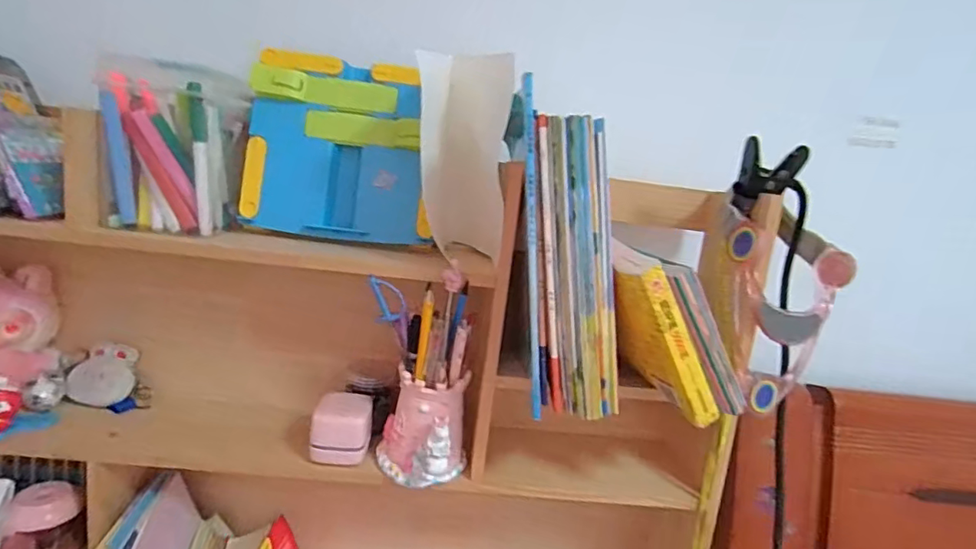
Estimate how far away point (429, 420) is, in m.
0.509
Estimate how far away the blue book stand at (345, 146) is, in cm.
58.9
